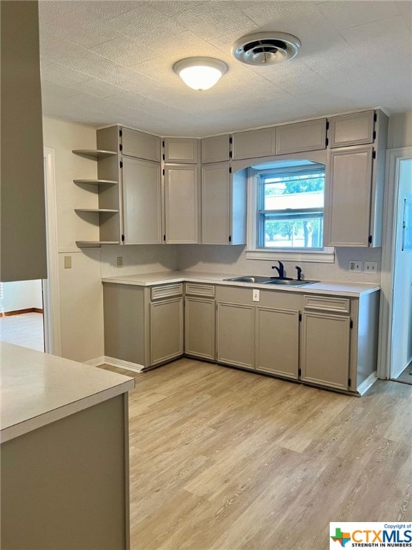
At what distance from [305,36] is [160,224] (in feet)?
8.59

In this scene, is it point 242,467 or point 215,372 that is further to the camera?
point 215,372

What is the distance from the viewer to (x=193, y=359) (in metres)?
4.46

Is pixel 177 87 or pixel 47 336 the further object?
pixel 47 336

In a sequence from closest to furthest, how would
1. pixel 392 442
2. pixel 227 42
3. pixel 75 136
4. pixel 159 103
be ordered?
pixel 227 42
pixel 392 442
pixel 159 103
pixel 75 136

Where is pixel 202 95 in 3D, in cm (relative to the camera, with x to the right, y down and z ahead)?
(-3, -141, 309)

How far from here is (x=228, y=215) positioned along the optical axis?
438 centimetres

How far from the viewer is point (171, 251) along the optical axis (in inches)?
203

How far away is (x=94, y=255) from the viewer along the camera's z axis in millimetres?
4164

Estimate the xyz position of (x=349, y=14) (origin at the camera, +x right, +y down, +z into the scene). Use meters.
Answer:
(0.72, -1.30, 1.97)

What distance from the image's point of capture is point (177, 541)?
182cm

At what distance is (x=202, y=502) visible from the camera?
2.08m

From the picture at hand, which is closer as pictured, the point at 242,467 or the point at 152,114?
the point at 242,467

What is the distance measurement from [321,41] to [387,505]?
2538mm

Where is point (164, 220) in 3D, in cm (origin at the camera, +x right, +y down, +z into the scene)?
(-47, -62, 447)

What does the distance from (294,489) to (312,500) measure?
4.6 inches

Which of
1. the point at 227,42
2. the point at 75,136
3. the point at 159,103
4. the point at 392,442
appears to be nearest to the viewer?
the point at 227,42

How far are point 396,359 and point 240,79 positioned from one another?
9.93 ft

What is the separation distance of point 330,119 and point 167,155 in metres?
1.76

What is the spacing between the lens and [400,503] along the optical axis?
2.05m

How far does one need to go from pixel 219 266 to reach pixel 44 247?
3.77 m

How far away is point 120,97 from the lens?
124 inches

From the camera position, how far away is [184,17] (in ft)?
6.47
